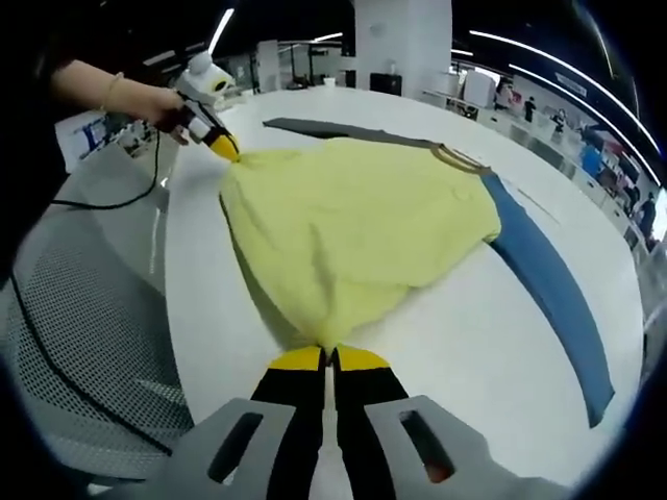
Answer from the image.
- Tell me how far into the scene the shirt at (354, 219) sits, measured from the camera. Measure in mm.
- Approximately 220 millimetres.
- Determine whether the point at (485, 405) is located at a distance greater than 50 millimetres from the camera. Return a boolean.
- True
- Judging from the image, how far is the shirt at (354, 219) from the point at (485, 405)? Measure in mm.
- Approximately 206 millimetres.
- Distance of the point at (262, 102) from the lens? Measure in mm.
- Approximately 948 millimetres.
